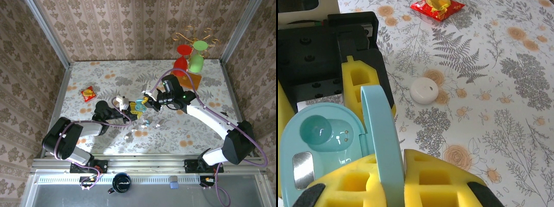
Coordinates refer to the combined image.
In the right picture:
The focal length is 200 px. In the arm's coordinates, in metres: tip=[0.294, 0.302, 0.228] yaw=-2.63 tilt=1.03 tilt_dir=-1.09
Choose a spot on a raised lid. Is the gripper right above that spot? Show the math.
Raised lid: at (381, 130)
Spot straight below the gripper: (395, 160)
Gap right in the image ≈ -0.007 m
Gap up in the image ≈ 0.003 m
Image right, in the arm's axes = (cos(yaw), sin(yaw)) = (cos(-2.63), sin(-2.63)) = (-0.872, -0.490)
Image up, in the arm's axes = (-sin(yaw), cos(yaw)) = (0.490, -0.872)
Move = gap right * image right + gap up * image up = -0.007 * (-0.872, -0.490) + 0.003 * (0.490, -0.872) = (0.008, 0.001) m
Goal = tip + move = (0.294, 0.302) + (0.008, 0.001) = (0.302, 0.303) m
Length of the move = sqrt(0.008^2 + 0.001^2) = 0.008 m
Lined up (within 0.02 m)? 0.008 < 0.02, so yes
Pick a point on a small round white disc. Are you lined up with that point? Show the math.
Small round white disc: at (424, 90)
Spot straight below the gripper: (395, 160)
Gap right in the image ≈ 0.063 m
Gap up in the image ≈ 0.157 m
Image right, in the arm's axes = (cos(yaw), sin(yaw)) = (cos(-2.63), sin(-2.63)) = (-0.872, -0.490)
Image up, in the arm's axes = (-sin(yaw), cos(yaw)) = (0.490, -0.872)
Move = gap right * image right + gap up * image up = 0.063 * (-0.872, -0.490) + 0.157 * (0.490, -0.872) = (0.022, -0.168) m
Goal = tip + move = (0.294, 0.302) + (0.022, -0.168) = (0.316, 0.134) m
Length of the move = sqrt(0.022^2 + (-0.168)^2) = 0.169 m
Lined up (within 0.02 m)? 0.169 >= 0.02, so no
